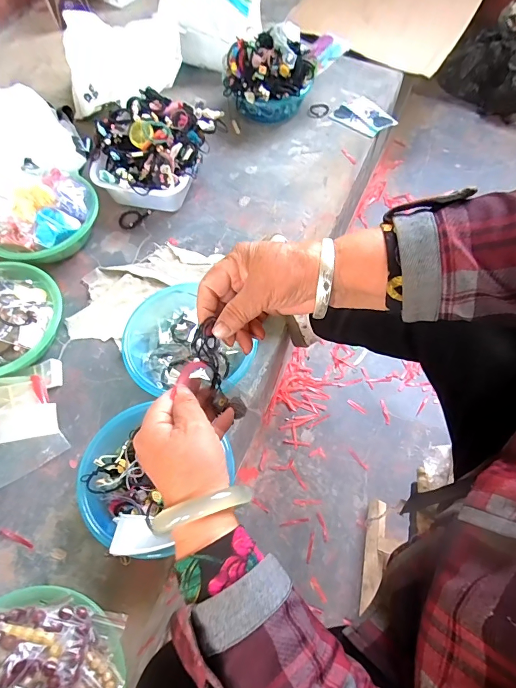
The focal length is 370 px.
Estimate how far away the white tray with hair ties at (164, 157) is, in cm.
82.4
